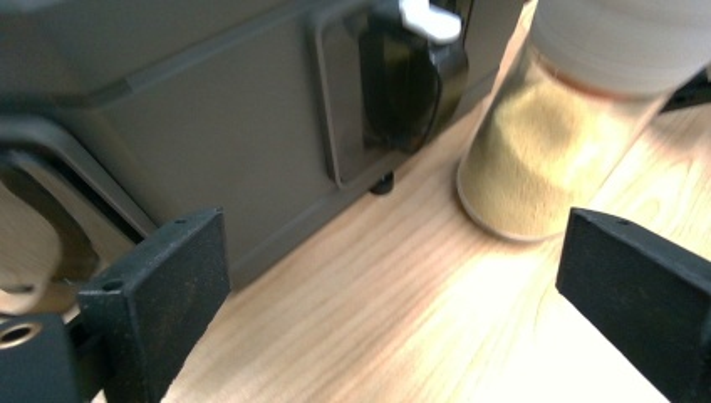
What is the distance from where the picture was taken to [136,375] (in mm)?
62

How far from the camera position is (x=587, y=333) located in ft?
0.674

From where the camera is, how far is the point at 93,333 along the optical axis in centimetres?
6.0

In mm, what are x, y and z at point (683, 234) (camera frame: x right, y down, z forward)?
(221, 22, 244)

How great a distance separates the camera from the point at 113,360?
2.43 inches

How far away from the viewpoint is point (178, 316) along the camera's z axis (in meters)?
0.073

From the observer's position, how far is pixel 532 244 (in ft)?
0.773

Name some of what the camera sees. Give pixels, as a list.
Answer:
- yellow jar (539,141)
- small white lever (428,22)

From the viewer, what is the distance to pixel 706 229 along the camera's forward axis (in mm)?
250

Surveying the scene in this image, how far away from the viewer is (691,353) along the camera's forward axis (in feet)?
0.204

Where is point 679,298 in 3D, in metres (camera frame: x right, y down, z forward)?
(0.056, 0.016, 0.062)
